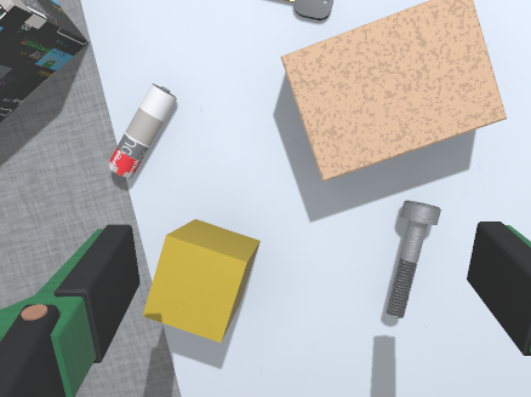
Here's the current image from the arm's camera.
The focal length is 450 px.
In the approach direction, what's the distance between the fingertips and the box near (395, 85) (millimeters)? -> 84 mm
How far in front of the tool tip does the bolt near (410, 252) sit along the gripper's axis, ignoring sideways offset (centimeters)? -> 8.3 cm
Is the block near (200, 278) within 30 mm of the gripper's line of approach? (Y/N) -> N
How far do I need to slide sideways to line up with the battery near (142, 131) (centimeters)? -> left: 7.6 cm
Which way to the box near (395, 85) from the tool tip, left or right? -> right
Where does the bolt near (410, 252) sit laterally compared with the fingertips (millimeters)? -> right: 61 mm
